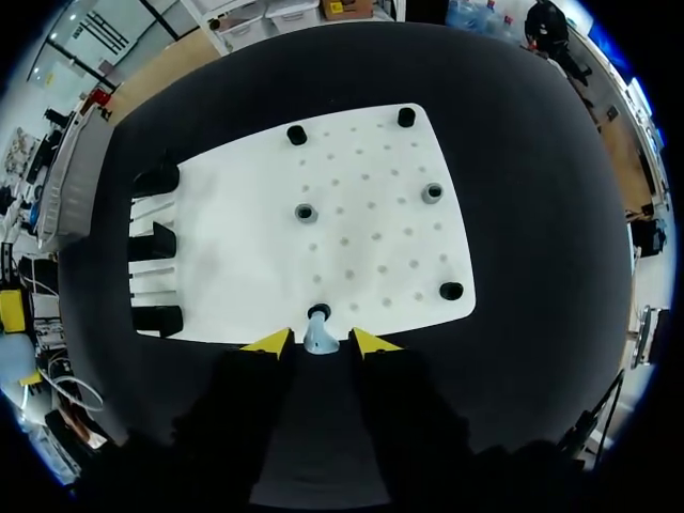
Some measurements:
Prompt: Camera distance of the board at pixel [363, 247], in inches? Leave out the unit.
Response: 5.3

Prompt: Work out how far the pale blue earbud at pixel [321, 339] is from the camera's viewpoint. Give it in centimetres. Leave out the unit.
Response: 10.1

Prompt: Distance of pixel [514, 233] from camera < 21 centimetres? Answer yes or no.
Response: yes

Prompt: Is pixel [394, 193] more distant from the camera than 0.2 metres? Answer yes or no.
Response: no

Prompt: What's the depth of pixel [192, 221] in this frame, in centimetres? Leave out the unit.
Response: 15.7

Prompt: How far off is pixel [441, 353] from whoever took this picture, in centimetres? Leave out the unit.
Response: 12.5

